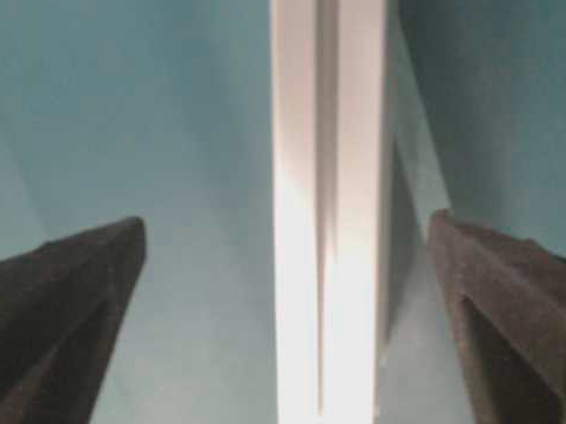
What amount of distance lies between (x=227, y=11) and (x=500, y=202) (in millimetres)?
110

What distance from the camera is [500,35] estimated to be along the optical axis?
23.7cm

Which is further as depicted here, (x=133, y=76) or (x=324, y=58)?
(x=133, y=76)

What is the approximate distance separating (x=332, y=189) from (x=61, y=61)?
114mm

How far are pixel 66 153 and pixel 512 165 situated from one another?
15.5 centimetres

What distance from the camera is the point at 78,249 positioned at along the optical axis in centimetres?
13.1

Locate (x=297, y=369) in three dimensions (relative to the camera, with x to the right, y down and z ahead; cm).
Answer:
(0.4, 4.8, 23.4)

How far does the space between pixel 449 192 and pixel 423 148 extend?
17 mm

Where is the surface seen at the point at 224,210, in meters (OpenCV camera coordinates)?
(-0.021, 0.000, 0.274)

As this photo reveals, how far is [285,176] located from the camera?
0.207m

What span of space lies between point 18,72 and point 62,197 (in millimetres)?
48

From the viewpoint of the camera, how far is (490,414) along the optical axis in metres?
0.135

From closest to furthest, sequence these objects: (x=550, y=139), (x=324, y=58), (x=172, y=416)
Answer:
(x=324, y=58), (x=550, y=139), (x=172, y=416)

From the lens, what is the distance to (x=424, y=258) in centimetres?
26.8

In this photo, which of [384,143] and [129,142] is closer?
[384,143]

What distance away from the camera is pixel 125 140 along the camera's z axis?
0.887 ft

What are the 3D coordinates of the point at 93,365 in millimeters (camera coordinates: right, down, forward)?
(-35, 29, 140)

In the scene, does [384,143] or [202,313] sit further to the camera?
[202,313]

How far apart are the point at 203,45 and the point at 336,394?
0.121 meters

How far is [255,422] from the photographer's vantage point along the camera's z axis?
306 mm

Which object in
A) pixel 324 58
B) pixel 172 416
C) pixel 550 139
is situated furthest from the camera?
pixel 172 416

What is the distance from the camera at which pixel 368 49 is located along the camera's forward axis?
195mm

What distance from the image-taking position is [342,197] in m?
0.212
